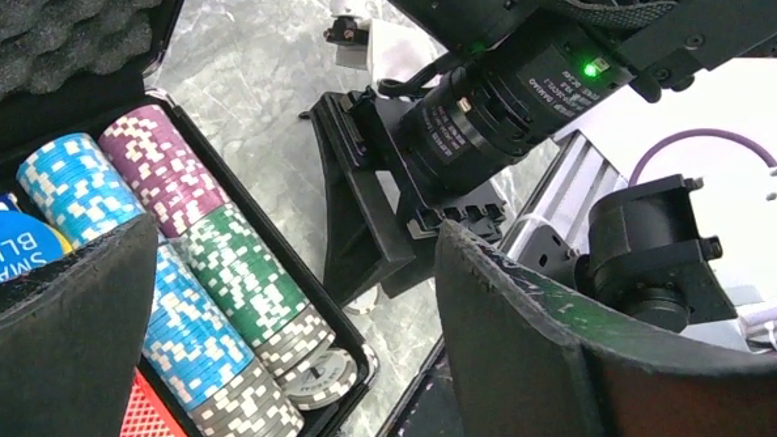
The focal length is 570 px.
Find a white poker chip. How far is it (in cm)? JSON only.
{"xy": [330, 377], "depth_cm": 28.1}
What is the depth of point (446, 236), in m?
0.135
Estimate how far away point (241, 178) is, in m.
0.366
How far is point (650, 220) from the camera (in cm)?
33.7
